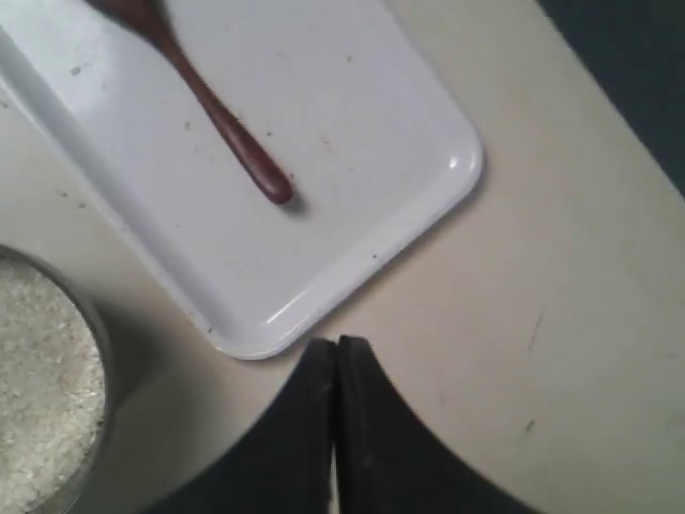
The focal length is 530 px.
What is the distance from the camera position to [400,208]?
304 millimetres

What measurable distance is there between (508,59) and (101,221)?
0.253 meters

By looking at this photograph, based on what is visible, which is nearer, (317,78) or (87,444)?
(87,444)

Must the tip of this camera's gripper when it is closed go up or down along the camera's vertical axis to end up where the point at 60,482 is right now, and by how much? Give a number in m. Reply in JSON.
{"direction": "down", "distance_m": 0.076}

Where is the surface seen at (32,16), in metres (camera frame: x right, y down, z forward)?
(-0.160, -0.114, 0.276)

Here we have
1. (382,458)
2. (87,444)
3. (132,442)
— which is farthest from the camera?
(132,442)

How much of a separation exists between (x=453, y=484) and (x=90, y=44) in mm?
291

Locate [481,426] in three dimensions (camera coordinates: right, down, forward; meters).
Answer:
(0.082, 0.113, 0.313)

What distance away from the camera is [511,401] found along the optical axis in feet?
1.040

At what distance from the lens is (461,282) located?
1.030 ft

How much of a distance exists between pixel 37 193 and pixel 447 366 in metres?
0.243

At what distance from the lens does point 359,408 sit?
0.281ft

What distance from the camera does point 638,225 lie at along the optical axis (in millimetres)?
335

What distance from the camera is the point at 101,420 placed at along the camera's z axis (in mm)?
233

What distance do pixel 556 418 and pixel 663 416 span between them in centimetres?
7.3

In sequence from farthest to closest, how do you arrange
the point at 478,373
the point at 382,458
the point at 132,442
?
1. the point at 478,373
2. the point at 132,442
3. the point at 382,458

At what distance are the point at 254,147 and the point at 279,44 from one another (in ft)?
0.202

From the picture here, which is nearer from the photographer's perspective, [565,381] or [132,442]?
[132,442]

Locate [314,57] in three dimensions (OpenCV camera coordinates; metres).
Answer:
(-0.015, -0.101, 0.300)

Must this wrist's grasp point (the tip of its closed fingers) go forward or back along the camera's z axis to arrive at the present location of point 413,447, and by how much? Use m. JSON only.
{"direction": "back", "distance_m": 0.045}

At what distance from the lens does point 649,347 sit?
0.334 meters

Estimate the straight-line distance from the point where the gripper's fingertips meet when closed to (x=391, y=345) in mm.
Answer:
190

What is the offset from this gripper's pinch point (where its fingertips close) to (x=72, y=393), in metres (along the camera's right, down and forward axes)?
(-0.119, 0.038, 0.116)

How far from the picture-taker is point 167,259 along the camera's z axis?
283mm

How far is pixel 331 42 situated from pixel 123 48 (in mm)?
112

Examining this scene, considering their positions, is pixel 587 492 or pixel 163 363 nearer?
pixel 163 363

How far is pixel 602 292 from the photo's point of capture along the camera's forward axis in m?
0.330
